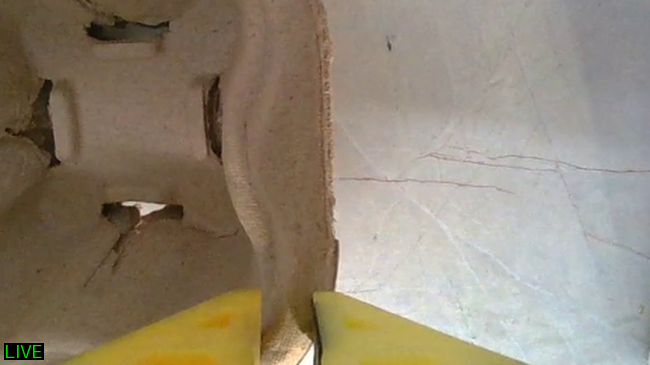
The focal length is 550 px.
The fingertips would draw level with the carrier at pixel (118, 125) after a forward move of 52 millimeters.
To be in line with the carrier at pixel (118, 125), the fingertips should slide 41 millimeters left.
